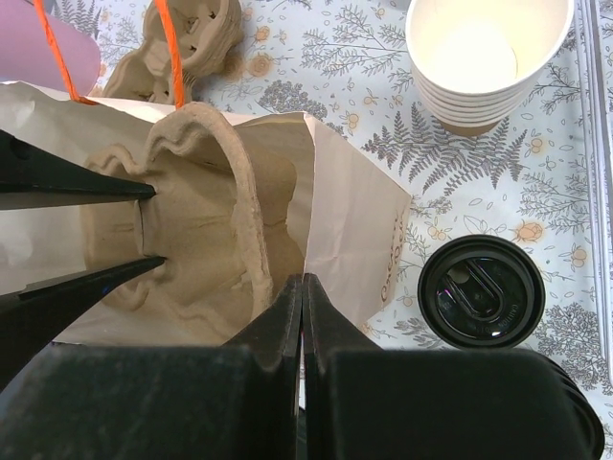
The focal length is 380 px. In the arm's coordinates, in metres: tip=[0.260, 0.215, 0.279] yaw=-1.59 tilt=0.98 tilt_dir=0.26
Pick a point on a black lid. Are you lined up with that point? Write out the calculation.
Black lid: pixel (480, 287)
Where the gripper would land, going straight down: (401, 264)
Gap right in the image ≈ 0.071 m
Gap up in the image ≈ -0.014 m
Image right, in the arm's axes = (cos(yaw), sin(yaw)) = (cos(-1.59), sin(-1.59)) = (-0.019, -1.000)
Image up, in the arm's axes = (-sin(yaw), cos(yaw)) = (1.000, -0.019)
Move = gap right · image right + gap up · image up = 0.071 · (-0.019, -1.000) + (-0.014) · (1.000, -0.019) = (-0.015, -0.071) m
Goal = tip + move = (0.260, 0.215) + (-0.015, -0.071) = (0.245, 0.144) m
Length of the move = √((-0.015)² + (-0.071)²) = 0.073 m
Lined up (within 0.02 m)? 0.073 ≥ 0.02, so no
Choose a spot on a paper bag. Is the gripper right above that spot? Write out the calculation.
Paper bag: pixel (43, 240)
Where the gripper would land, going straight down: (401, 264)
Gap right in the image ≈ -0.185 m
Gap up in the image ≈ 0.019 m
Image right, in the arm's axes = (cos(yaw), sin(yaw)) = (cos(-1.59), sin(-1.59)) = (-0.019, -1.000)
Image up, in the arm's axes = (-sin(yaw), cos(yaw)) = (1.000, -0.019)
Move = gap right · image right + gap up · image up = -0.185 · (-0.019, -1.000) + 0.019 · (1.000, -0.019) = (0.023, 0.185) m
Goal = tip + move = (0.260, 0.215) + (0.023, 0.185) = (0.283, 0.400) m
Length of the move = √(0.023² + 0.185²) = 0.186 m
Lined up (within 0.02 m)? 0.186 ≥ 0.02, so no
